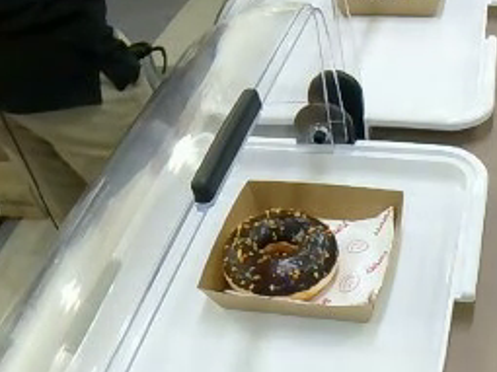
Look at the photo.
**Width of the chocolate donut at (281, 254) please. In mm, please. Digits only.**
91

